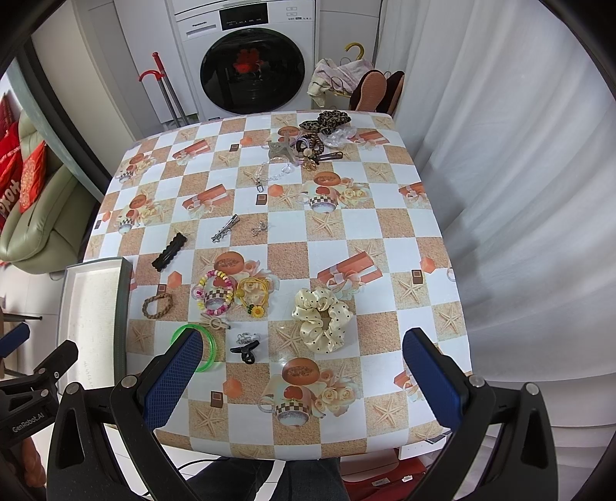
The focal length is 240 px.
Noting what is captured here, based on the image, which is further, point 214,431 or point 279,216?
point 279,216

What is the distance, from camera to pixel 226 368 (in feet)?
1.037

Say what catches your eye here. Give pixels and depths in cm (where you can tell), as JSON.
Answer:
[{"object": "cream scrunchie", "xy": [322, 325], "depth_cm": 32.3}, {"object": "white curtain", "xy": [519, 193]}]

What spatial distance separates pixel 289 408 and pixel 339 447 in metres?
0.097

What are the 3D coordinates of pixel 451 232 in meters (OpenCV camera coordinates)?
(0.425, -0.088, 0.573)

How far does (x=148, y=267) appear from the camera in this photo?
37.9 centimetres

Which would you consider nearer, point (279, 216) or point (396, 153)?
point (279, 216)

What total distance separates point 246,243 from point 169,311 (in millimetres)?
178

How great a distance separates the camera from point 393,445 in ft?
0.841

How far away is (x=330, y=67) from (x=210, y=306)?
3.467 ft

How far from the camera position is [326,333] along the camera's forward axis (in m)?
0.315

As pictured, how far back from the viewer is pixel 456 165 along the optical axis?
50.6 centimetres

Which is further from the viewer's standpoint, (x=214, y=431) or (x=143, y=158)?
(x=143, y=158)

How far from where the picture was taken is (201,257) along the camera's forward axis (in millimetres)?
385

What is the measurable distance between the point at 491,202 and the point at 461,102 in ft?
0.858

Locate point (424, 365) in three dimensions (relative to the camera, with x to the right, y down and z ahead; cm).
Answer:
(5.0, 4.2, 8.1)

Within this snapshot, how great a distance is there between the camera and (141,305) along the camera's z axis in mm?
351

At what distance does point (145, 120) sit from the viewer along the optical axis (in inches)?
32.51
